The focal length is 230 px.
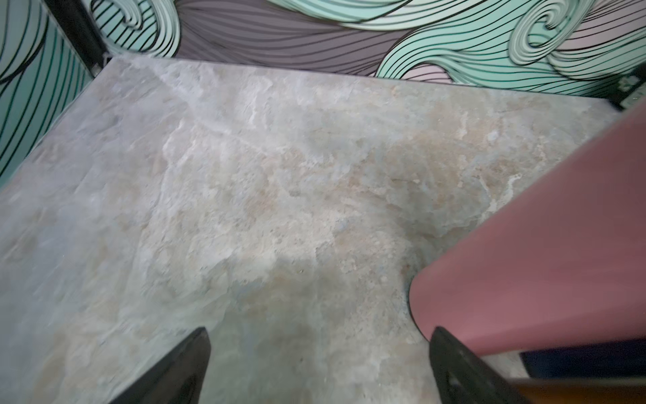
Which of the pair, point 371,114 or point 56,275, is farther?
point 371,114

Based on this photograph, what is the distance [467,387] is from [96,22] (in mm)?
551

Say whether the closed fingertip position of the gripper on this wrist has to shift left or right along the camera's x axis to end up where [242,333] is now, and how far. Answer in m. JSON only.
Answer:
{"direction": "left", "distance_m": 0.054}

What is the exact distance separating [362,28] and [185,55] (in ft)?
0.966

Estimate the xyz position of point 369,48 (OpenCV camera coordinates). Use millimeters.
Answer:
(89, -255, 392)

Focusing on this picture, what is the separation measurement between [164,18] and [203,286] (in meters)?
0.386

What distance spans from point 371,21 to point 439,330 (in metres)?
0.426

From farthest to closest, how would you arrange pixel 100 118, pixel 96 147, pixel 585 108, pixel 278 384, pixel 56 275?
pixel 585 108 > pixel 100 118 > pixel 96 147 > pixel 56 275 > pixel 278 384

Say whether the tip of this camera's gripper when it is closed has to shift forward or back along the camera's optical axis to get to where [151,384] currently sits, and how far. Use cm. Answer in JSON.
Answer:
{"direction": "back", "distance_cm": 3.0}

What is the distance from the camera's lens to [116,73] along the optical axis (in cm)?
30.7

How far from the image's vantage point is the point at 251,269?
7.28 inches

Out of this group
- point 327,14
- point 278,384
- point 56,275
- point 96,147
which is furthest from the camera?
point 327,14

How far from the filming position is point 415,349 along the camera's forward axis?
0.545 feet

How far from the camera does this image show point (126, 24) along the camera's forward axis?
338mm

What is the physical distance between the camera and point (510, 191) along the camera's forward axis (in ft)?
0.888

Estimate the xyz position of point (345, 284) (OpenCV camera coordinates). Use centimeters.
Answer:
(2.2, 6.1, 18.7)

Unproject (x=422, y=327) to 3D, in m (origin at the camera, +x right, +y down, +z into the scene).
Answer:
(0.077, 0.085, 0.168)

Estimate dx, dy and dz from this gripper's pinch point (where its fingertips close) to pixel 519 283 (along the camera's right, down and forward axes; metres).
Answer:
(0.090, -0.018, 0.006)

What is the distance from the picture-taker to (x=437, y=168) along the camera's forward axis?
278mm

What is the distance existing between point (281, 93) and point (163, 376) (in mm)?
327

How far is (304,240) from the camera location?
0.204 m

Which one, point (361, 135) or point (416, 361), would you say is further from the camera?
point (361, 135)

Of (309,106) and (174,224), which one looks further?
(309,106)

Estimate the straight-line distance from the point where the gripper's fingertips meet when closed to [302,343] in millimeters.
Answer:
77

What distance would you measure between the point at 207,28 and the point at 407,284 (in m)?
0.435

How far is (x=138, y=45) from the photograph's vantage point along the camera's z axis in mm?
360

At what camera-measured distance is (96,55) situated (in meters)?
0.344
